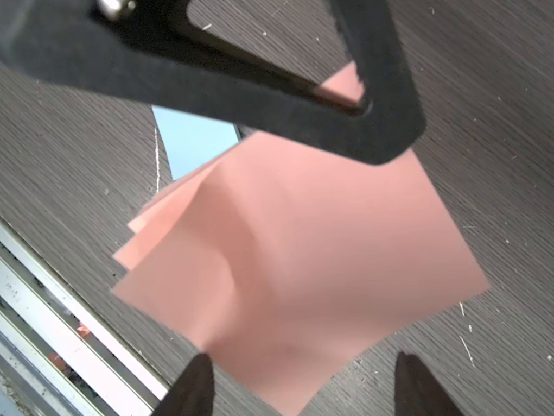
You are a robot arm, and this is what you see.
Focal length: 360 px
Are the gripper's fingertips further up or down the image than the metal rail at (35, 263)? down
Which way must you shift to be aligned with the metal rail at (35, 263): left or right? left
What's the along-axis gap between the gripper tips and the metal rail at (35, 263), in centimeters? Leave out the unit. 14.7
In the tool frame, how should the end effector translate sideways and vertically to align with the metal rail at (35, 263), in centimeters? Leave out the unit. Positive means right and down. -20.6, 9.4
